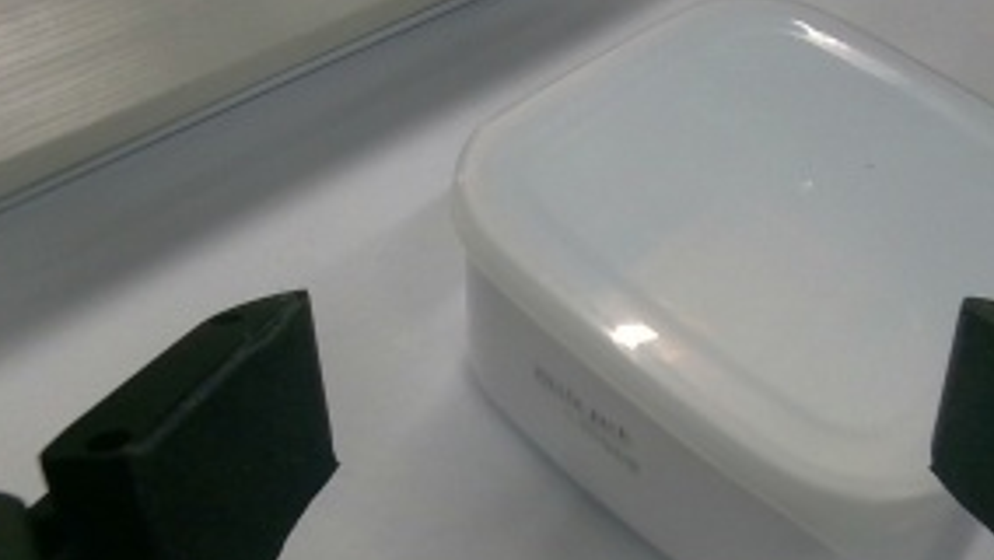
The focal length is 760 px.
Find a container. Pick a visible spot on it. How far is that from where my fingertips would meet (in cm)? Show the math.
Where the fingertips would meet: at (649, 367), depth ≈ 11.2 cm
Container: at (743, 204), depth ≈ 15.2 cm
Forward = object depth − fingertip depth = 15.2 − 11.2 = 4.0 cm
Right of the fingertips ≈ 2.3 cm
Down from the fingertips ≈ -3.2 cm
Straight-line distance = √(forward² + right² + down²) = √(4.0² + 2.3² + (-3.2)²) = 5.6 cm
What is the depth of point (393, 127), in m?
0.247
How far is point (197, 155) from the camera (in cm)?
22.7
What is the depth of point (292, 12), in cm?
24.8
